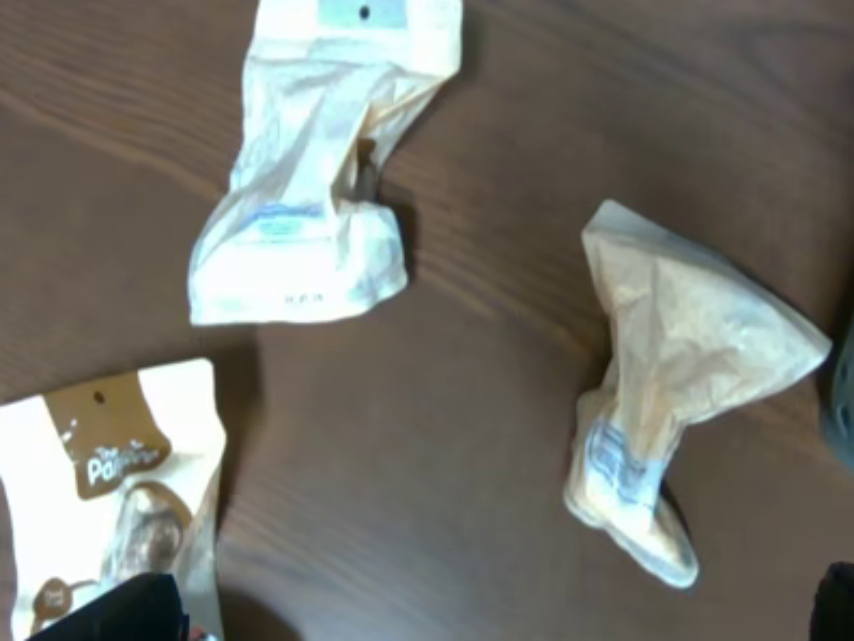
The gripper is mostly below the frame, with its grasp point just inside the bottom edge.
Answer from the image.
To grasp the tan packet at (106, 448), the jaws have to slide left.
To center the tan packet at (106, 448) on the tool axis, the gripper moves 196 mm left and 143 mm down.
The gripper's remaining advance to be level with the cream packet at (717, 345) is 282 mm.
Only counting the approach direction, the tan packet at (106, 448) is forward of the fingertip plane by 263 mm.
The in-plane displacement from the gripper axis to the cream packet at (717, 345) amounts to 146 mm right and 87 mm down.
